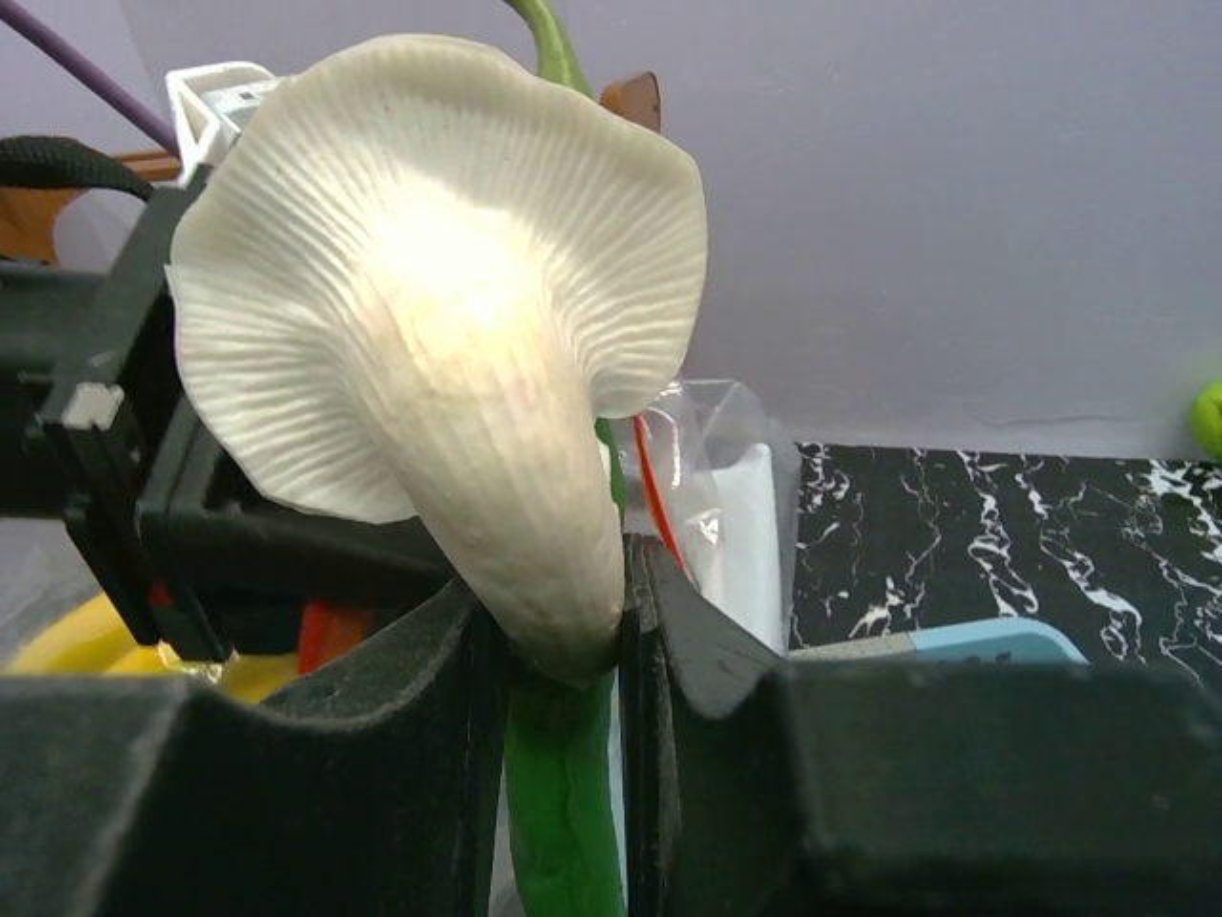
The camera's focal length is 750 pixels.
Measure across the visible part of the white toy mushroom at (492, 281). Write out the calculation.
Actual size ~ 6.9 cm
Opposite edges: (342, 517), (602, 109)
Size in pixels = sqrt((602 - 342)**2 + (517 - 109)**2) = 484 px
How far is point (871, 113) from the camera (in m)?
0.54
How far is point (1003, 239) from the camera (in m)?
0.56
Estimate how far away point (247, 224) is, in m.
0.10
